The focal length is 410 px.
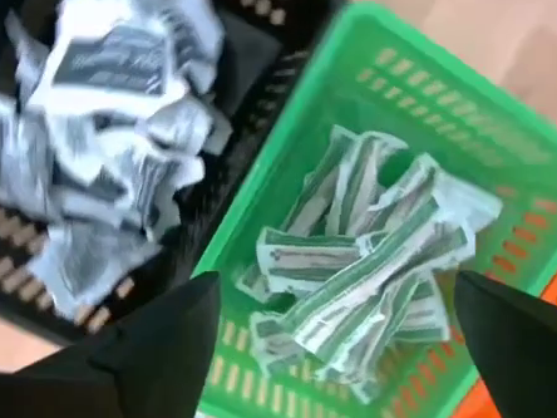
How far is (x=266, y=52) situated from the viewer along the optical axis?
0.173 m

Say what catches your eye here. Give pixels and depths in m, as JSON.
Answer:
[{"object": "green bin", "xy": [546, 190], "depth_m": 0.153}, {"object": "packets", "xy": [364, 255], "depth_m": 0.164}]

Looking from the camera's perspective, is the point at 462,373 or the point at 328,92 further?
the point at 328,92

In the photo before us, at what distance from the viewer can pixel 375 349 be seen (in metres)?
0.166

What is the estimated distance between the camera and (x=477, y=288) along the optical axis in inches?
3.61

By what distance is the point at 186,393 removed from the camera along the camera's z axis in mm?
84

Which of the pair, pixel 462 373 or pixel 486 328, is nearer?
pixel 486 328

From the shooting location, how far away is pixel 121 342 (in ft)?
0.224

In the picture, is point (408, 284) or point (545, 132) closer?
point (545, 132)

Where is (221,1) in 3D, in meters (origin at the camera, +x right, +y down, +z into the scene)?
(-0.023, -0.085, 0.168)

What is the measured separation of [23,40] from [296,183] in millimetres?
116

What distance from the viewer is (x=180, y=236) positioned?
17.9 cm

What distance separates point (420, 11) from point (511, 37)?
0.042 metres

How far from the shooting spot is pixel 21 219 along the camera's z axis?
0.591 feet

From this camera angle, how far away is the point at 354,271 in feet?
0.527

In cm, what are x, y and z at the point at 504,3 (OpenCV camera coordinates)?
(9.8, -8.9, 17.0)

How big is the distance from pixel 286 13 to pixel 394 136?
0.227 feet

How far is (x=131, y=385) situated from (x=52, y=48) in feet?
0.447
